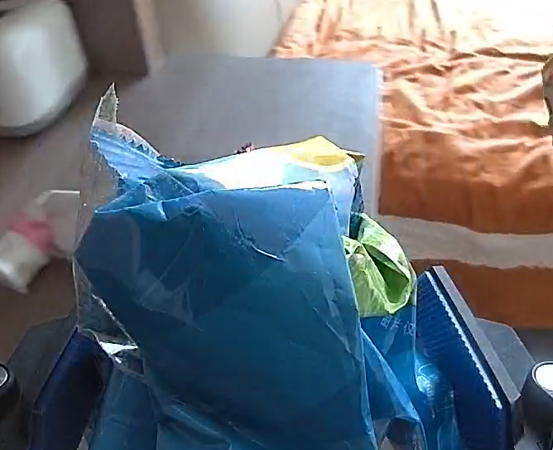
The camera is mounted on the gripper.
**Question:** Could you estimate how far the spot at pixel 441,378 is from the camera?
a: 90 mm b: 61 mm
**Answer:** a

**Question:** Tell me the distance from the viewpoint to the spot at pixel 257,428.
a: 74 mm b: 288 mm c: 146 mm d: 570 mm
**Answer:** a

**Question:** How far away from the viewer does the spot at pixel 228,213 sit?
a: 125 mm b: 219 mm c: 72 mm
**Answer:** c

